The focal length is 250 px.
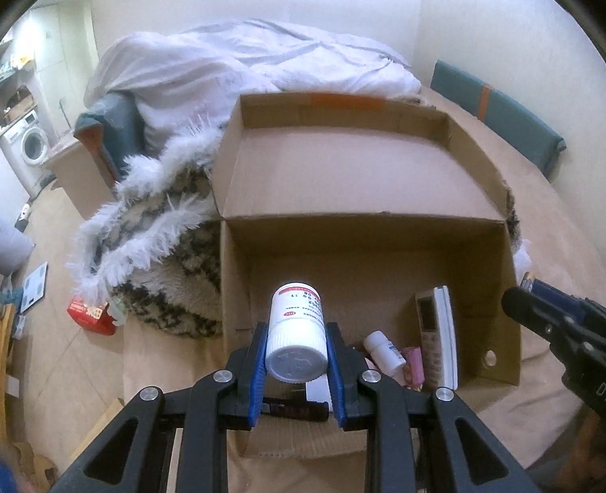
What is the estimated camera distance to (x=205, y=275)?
0.236m

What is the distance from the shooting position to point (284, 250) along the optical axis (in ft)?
0.837

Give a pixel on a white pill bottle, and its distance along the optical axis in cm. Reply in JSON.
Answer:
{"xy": [297, 331], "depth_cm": 9.6}

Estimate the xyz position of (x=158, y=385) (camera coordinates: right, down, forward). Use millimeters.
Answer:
(-171, 161, 221)

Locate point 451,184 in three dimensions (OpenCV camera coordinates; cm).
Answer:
(16.0, -6.9, 22.7)

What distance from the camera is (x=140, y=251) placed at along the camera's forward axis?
22.7 centimetres

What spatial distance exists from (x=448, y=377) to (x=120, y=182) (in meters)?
0.486

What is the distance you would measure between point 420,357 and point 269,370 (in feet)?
0.620

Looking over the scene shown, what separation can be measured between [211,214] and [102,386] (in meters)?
0.865

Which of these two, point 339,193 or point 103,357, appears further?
point 103,357

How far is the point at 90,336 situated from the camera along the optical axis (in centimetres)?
65.1

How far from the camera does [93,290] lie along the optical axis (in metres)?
0.230

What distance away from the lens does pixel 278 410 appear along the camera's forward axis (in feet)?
0.672

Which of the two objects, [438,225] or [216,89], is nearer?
[438,225]

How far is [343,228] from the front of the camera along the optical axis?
0.208 metres

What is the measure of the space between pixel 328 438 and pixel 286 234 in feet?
0.586

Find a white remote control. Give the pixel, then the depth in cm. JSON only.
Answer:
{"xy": [438, 337], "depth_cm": 22.5}

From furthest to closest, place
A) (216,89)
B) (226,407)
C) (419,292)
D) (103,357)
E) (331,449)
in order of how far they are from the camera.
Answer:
(103,357) > (216,89) > (419,292) > (331,449) > (226,407)

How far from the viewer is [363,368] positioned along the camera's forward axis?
8.1 centimetres

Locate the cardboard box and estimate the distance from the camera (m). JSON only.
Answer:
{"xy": [508, 272], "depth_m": 0.196}
